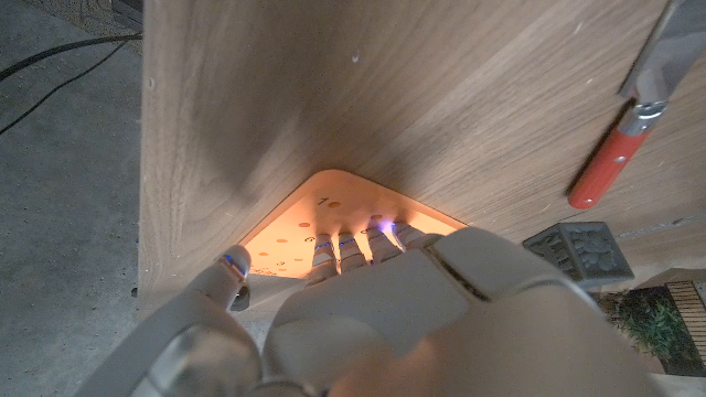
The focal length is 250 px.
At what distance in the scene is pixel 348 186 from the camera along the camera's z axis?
4.01 inches
